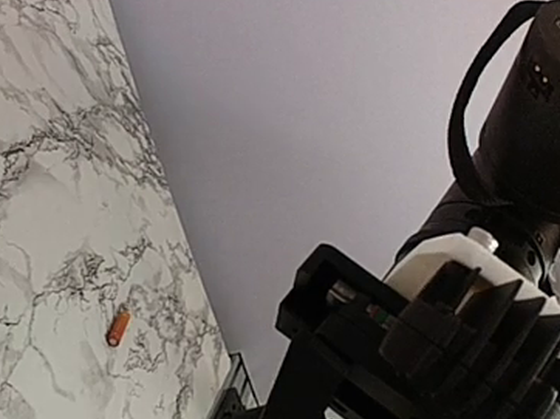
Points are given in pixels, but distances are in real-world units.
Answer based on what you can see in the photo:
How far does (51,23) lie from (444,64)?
55.9cm

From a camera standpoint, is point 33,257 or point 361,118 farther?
point 361,118

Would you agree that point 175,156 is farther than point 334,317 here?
Yes

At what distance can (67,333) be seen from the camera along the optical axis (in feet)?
1.14

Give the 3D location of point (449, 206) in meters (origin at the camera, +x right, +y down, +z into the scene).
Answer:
(0.068, -0.002, 0.204)

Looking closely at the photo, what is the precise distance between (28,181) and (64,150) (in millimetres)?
84

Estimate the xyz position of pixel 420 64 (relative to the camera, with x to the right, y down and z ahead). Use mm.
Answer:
(214, -222, 761)

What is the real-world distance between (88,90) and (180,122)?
0.24 metres

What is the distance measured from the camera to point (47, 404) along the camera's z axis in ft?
0.94

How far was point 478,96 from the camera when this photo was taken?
0.75 m

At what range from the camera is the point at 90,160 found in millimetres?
495

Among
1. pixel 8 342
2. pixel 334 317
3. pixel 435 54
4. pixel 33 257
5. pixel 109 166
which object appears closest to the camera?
pixel 334 317

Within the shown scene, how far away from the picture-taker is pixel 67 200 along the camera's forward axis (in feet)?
1.37

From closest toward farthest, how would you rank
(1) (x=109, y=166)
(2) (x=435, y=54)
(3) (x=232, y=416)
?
(1) (x=109, y=166), (3) (x=232, y=416), (2) (x=435, y=54)

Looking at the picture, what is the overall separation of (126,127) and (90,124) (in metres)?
0.12

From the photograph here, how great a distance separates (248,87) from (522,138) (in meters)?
0.65

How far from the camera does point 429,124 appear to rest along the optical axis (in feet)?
2.50

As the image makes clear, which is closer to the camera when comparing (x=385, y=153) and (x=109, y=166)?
(x=109, y=166)

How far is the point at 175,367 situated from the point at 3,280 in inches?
10.71

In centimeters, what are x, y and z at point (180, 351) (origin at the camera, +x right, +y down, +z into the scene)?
(-11.0, 15.7, 55.5)

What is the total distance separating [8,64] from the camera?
37.8 cm

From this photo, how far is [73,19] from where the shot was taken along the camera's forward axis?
0.56 metres

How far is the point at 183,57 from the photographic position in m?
0.78
